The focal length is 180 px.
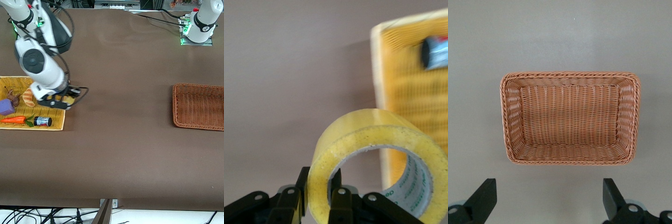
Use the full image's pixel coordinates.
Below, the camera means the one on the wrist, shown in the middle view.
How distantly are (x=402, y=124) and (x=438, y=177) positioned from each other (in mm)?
48

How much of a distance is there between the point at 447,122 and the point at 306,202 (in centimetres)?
29.8

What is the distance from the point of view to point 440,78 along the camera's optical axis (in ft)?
1.01

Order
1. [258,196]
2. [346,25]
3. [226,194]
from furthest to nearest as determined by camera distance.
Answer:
1. [226,194]
2. [346,25]
3. [258,196]

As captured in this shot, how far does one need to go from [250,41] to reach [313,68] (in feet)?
0.41

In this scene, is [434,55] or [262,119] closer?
[434,55]

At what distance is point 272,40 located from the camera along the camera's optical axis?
1.047 feet

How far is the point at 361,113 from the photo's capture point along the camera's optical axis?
0.15 meters

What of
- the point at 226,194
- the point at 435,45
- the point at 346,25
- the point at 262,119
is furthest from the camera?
the point at 226,194

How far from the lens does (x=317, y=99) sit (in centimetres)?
33.7

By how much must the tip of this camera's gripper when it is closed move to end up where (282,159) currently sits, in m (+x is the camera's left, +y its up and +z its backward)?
(0.098, -0.039, -0.211)

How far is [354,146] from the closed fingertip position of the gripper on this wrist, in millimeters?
59

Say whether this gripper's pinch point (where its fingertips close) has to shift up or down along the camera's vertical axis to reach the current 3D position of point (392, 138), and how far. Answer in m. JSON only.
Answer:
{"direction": "up", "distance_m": 0.043}

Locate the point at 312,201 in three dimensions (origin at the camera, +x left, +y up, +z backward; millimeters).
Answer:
(18, -68, -136)

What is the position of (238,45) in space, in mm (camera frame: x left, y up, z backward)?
(178, 122, -326)

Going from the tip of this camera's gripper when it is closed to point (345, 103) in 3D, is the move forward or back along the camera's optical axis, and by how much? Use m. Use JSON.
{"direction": "forward", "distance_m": 0.170}

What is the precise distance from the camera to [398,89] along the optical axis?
12.44 inches

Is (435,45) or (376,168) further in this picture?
(376,168)

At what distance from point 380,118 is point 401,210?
60 millimetres

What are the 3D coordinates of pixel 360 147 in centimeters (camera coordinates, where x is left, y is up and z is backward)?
(-1.7, -2.5, -12.5)

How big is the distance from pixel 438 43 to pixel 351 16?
14.0 centimetres

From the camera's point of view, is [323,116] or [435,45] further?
[323,116]

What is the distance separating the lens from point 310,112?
345 mm

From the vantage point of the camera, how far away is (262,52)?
32.6 centimetres

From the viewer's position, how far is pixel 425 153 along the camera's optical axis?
12.5 centimetres

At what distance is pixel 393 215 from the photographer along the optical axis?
94mm

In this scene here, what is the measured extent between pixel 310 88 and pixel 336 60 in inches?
2.75
